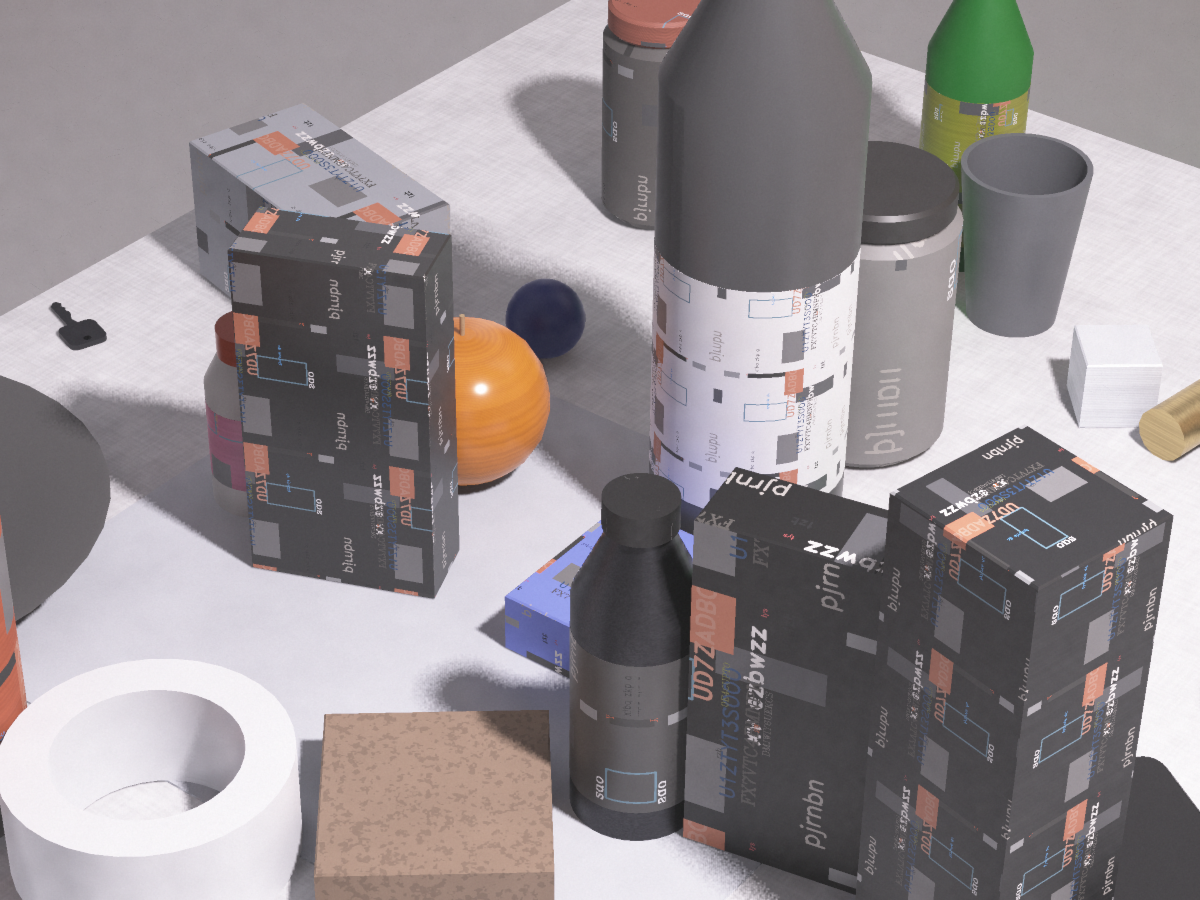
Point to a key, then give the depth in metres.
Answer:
(78, 330), 1.411 metres

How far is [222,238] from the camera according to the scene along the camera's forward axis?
1.422m

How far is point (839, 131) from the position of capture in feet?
3.692

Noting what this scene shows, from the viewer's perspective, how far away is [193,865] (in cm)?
104.3

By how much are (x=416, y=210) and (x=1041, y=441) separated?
18.45 inches

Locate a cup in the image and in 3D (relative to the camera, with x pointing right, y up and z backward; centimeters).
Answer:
(1020, 228), at (20.7, 10.9, -137.3)

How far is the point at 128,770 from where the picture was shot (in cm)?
113.2

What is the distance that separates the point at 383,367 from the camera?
1.172 meters

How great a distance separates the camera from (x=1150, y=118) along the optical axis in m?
3.011

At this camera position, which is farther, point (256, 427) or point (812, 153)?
point (256, 427)

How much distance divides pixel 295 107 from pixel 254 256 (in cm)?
30.2

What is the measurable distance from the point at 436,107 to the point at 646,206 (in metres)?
0.186

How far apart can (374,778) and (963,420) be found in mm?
392

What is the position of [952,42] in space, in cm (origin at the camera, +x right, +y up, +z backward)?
(17.7, 20.5, -140.7)

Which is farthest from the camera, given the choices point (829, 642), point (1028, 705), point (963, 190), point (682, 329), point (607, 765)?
point (963, 190)

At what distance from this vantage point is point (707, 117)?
3.670 ft

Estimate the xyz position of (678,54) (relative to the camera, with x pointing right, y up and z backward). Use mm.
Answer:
(32, 160, -1134)

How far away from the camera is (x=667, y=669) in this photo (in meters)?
1.064

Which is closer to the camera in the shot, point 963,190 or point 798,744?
point 798,744
